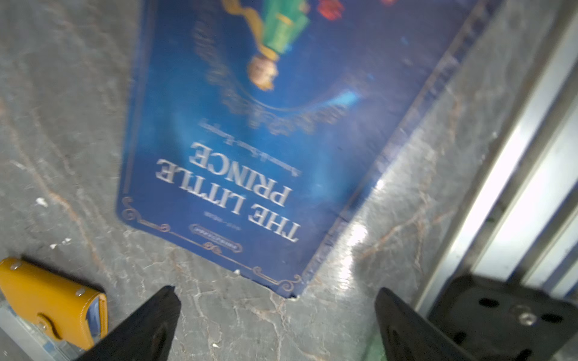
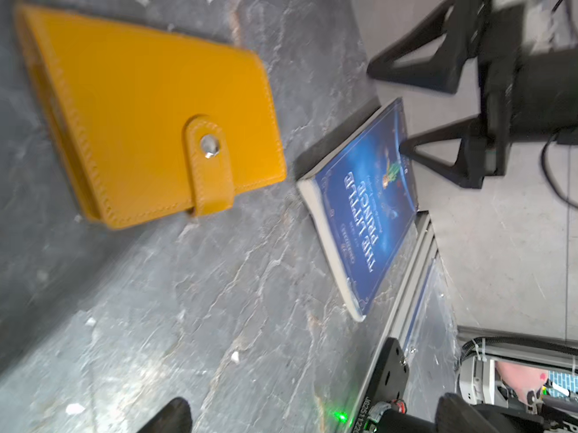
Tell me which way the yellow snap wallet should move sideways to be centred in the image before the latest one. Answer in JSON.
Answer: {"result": "right"}
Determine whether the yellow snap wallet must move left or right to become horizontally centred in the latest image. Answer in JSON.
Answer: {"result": "right"}
